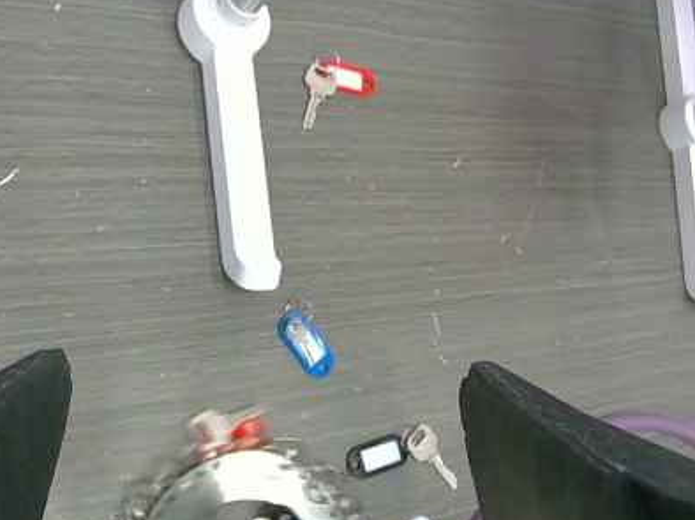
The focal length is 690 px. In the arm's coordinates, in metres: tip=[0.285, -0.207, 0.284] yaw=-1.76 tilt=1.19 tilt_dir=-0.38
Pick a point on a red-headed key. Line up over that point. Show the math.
Red-headed key: at (230, 432)
Spot straight below the gripper: (63, 437)
Offset right in the picture ≈ 0.099 m
Offset up in the picture ≈ 0.007 m
Picture right, in the arm's axes = (cos(yaw), sin(yaw)) = (cos(-1.76), sin(-1.76)) = (-0.188, -0.982)
Picture up, in the arm's axes = (-sin(yaw), cos(yaw)) = (0.982, -0.188)
Move = offset right × picture right + offset up × picture up = 0.099 × (-0.188, -0.982) + 0.007 × (0.982, -0.188) = (-0.012, -0.099) m
New position = tip + move = (0.285, -0.207) + (-0.012, -0.099) = (0.273, -0.306) m
Length of the move = √((-0.012)² + (-0.099)²) = 0.100 m
Lined up before the move (within 0.02 m)? 0.100 ≥ 0.02, so no
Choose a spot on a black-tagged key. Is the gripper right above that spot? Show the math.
Black-tagged key: at (376, 457)
Spot straight below the gripper: (63, 437)
Offset right in the picture ≈ 0.205 m
Offset up in the picture ≈ -0.007 m
Picture right, in the arm's axes = (cos(yaw), sin(yaw)) = (cos(-1.76), sin(-1.76)) = (-0.188, -0.982)
Picture up, in the arm's axes = (-sin(yaw), cos(yaw)) = (0.982, -0.188)
Move = offset right × picture right + offset up × picture up = 0.205 × (-0.188, -0.982) + (-0.007) × (0.982, -0.188) = (-0.045, -0.200) m
New position = tip + move = (0.285, -0.207) + (-0.045, -0.200) = (0.240, -0.407) m
Length of the move = √((-0.045)² + (-0.200)²) = 0.205 m
Lined up (within 0.02 m)? 0.205 ≥ 0.02, so no
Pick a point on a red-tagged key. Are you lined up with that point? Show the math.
Red-tagged key: at (348, 81)
Spot straight below the gripper: (63, 437)
Offset right in the picture ≈ 0.183 m
Offset up in the picture ≈ 0.266 m
Picture right, in the arm's axes = (cos(yaw), sin(yaw)) = (cos(-1.76), sin(-1.76)) = (-0.188, -0.982)
Picture up, in the arm's axes = (-sin(yaw), cos(yaw)) = (0.982, -0.188)
Move = offset right × picture right + offset up × picture up = 0.183 × (-0.188, -0.982) + 0.266 × (0.982, -0.188) = (0.227, -0.230) m
New position = tip + move = (0.285, -0.207) + (0.227, -0.230) = (0.512, -0.437) m
Length of the move = √(0.227² + (-0.230)²) = 0.323 m
Lined up (within 0.02 m)? 0.323 ≥ 0.02, so no
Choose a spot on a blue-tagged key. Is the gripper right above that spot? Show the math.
Blue-tagged key: at (306, 344)
Spot straight below the gripper: (63, 437)
Offset right in the picture ≈ 0.149 m
Offset up in the picture ≈ 0.065 m
Picture right, in the arm's axes = (cos(yaw), sin(yaw)) = (cos(-1.76), sin(-1.76)) = (-0.188, -0.982)
Picture up, in the arm's axes = (-sin(yaw), cos(yaw)) = (0.982, -0.188)
Move = offset right × picture right + offset up × picture up = 0.149 × (-0.188, -0.982) + 0.065 × (0.982, -0.188) = (0.036, -0.159) m
New position = tip + move = (0.285, -0.207) + (0.036, -0.159) = (0.321, -0.366) m
Length of the move = √(0.036² + (-0.159)²) = 0.163 m
Lined up (within 0.02 m)? 0.163 ≥ 0.02, so no
